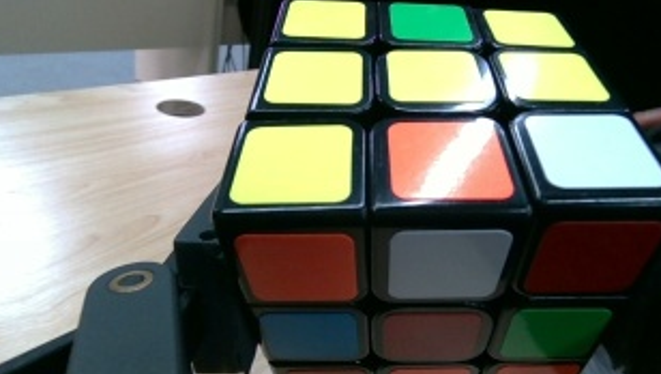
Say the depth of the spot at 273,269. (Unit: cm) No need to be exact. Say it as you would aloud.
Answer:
Seven centimetres.
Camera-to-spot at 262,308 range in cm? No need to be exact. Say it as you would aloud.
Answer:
Eight centimetres.
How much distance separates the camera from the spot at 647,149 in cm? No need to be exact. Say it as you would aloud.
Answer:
Seven centimetres.
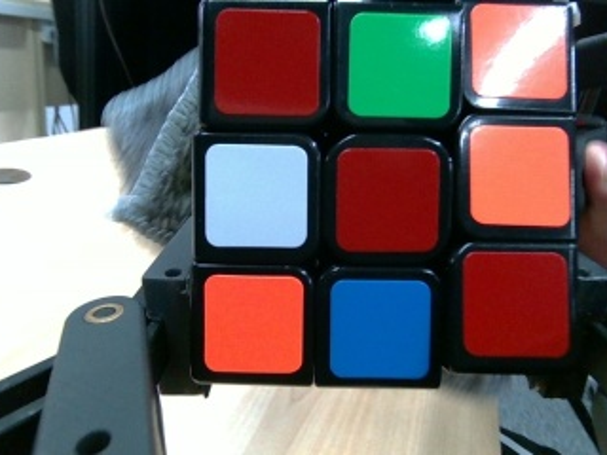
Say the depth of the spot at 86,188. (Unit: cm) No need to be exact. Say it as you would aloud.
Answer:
Forty-five centimetres.
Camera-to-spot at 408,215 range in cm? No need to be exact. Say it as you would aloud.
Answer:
Seven centimetres.
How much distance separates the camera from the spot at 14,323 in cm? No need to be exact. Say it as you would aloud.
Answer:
Twenty-seven centimetres.
